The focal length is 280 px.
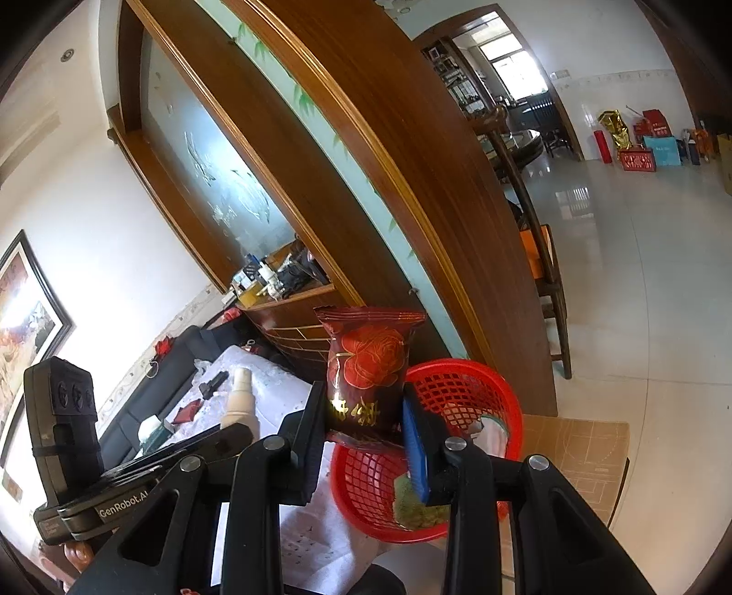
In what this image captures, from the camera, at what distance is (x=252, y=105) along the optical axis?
0.417 meters

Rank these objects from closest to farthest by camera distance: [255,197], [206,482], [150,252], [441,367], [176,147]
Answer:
[206,482]
[441,367]
[255,197]
[176,147]
[150,252]

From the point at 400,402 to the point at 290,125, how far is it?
587 mm

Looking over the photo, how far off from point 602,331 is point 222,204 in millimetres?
1812

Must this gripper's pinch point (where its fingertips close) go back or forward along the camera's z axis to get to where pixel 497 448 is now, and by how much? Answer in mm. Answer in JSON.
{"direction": "forward", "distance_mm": 116}

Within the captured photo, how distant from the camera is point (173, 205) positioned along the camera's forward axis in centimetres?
129.5

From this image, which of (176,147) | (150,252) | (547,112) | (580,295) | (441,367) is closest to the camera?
(441,367)

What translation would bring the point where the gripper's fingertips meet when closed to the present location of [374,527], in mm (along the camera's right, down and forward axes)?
(10, 151, 70)

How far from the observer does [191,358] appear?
1633mm

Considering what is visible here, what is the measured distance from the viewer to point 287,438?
81mm

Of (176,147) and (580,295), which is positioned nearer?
(176,147)

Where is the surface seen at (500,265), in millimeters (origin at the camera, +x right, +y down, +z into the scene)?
(255, -94, 465)

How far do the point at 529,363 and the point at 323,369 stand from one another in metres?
0.695

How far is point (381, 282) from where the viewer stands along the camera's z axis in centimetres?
62.5

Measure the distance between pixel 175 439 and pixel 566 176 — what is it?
13.132ft

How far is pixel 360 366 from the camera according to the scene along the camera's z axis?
10.4cm

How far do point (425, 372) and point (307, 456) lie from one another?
28.3 centimetres

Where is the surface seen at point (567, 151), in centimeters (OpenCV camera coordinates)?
(320.5, -256.2, 289.7)

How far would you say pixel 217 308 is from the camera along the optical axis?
1.935 metres

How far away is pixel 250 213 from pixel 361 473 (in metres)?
0.944

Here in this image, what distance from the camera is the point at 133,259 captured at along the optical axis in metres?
1.542

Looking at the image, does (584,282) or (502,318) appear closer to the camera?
(502,318)

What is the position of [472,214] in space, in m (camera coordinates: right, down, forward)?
(0.179, -0.163, 0.407)

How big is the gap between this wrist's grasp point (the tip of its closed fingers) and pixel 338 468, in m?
0.210

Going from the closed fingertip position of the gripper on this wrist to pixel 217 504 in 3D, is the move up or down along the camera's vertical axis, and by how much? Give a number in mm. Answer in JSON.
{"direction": "down", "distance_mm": 17}

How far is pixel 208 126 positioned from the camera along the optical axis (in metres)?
0.662

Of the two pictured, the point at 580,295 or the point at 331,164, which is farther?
the point at 580,295
